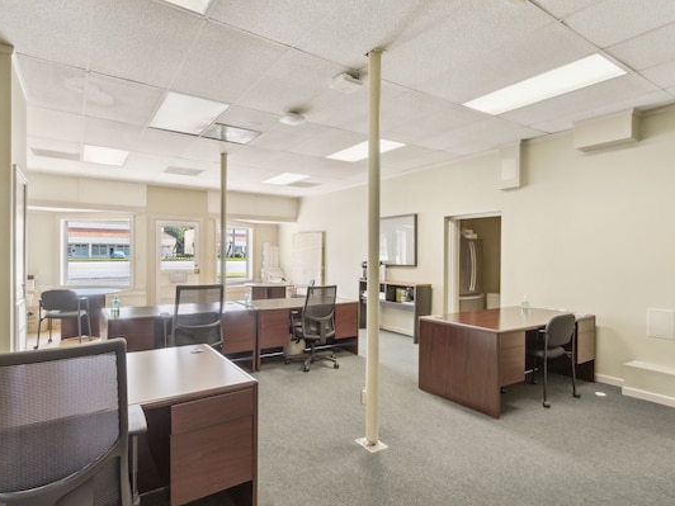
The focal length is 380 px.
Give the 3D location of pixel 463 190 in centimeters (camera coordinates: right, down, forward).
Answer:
(180, -89, 551)

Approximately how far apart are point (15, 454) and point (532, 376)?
443cm

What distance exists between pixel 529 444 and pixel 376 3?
304cm

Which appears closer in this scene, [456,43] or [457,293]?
[456,43]

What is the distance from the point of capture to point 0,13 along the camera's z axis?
220cm

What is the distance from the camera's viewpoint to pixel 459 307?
602 centimetres

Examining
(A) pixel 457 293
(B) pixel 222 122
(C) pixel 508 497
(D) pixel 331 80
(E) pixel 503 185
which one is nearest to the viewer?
(C) pixel 508 497

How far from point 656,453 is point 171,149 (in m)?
5.66

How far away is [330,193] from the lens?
8076 mm

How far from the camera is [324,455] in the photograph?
8.26 feet

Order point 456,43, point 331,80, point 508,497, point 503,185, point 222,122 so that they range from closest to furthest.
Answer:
point 508,497 → point 456,43 → point 331,80 → point 222,122 → point 503,185

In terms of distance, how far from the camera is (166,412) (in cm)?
171

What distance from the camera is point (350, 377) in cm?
419

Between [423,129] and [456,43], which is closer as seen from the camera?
[456,43]

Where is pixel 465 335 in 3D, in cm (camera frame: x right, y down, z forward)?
(113, 74, 340)

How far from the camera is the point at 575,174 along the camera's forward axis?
14.0 ft

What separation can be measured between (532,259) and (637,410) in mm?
1870

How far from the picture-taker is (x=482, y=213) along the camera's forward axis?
528 cm

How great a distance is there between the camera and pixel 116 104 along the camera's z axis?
3518 mm

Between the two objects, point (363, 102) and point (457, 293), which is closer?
point (363, 102)

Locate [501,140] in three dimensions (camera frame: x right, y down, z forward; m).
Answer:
(1.98, -1.36, 4.66)

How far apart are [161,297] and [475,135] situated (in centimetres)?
650

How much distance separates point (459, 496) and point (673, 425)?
2176 mm
